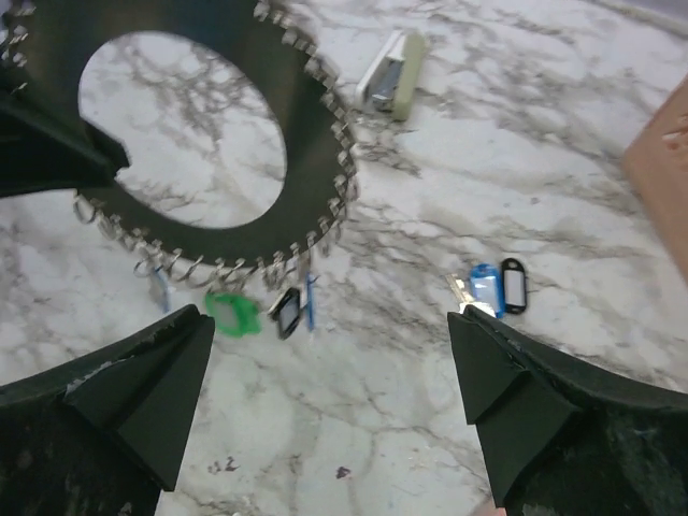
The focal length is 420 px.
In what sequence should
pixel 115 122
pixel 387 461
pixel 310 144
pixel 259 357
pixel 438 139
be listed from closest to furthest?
pixel 310 144 → pixel 387 461 → pixel 259 357 → pixel 438 139 → pixel 115 122

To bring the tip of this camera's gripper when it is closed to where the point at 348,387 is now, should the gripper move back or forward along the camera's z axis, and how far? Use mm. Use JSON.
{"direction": "forward", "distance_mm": 164}

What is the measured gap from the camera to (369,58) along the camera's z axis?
18.31 inches

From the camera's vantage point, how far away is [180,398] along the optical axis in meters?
0.123

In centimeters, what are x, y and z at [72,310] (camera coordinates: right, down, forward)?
(-23.2, 4.1, 35.3)

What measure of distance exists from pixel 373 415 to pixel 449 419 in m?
0.054

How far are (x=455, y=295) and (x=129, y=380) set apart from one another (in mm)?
280

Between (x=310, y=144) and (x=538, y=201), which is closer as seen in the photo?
(x=310, y=144)

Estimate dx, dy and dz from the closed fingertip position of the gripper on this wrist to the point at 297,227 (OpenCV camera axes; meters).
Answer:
(-0.017, -0.035, 0.040)

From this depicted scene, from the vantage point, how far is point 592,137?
0.401m

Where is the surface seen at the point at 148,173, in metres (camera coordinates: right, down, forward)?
(-0.195, -0.086, 0.412)

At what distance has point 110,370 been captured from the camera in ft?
0.292

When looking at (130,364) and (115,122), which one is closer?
(130,364)

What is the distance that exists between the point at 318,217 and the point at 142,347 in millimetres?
95

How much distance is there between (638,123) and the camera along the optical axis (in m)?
0.406

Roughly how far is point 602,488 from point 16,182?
0.749 ft

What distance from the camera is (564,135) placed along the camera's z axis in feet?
1.325

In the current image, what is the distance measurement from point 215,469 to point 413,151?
31.7 centimetres

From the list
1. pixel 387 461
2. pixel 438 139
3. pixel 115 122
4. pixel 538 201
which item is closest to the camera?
pixel 387 461

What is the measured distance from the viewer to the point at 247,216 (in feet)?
1.258

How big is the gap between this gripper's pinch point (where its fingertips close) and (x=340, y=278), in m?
0.202

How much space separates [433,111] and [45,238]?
0.392m

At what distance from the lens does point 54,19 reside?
14.6 centimetres

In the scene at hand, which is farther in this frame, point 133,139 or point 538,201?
point 133,139

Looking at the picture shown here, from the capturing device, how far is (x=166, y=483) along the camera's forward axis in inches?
4.48

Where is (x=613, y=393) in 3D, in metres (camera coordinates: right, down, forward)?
(0.046, 0.023, 0.073)

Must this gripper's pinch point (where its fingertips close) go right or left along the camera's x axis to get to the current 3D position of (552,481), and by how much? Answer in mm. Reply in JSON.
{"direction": "right", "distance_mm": 45}
